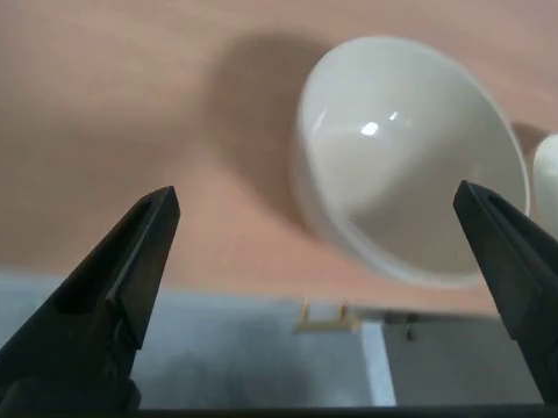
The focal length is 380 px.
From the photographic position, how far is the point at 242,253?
18.5 cm

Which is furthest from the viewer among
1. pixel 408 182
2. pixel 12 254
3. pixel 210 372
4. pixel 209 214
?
pixel 210 372

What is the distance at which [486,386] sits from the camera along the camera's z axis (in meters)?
0.657

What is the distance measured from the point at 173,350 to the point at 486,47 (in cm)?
85.0

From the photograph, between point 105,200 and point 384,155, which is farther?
point 384,155

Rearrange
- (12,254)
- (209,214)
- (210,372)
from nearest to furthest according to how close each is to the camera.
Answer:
(12,254) < (209,214) < (210,372)

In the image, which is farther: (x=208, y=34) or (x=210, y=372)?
(x=210, y=372)

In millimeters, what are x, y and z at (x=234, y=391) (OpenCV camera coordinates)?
(-107, 440, 902)

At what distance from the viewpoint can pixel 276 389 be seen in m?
0.934

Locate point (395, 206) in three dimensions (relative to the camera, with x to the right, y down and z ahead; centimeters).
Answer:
(7.1, -0.2, 22.8)

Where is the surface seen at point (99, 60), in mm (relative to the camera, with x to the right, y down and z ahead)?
(-91, -75, 193)

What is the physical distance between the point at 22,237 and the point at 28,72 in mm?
80

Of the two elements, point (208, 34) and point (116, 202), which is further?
point (208, 34)

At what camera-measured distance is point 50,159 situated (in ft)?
0.549

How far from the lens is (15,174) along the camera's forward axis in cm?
16.0

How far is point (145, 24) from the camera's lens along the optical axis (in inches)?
8.35

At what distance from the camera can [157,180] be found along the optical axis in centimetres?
18.1

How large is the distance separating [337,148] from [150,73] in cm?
11.1

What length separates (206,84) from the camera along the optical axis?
0.696 ft

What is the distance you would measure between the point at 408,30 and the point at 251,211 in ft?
0.717

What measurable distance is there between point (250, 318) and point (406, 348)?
1.261ft

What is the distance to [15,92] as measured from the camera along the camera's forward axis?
17.3 cm

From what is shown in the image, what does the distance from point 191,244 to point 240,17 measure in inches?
5.99
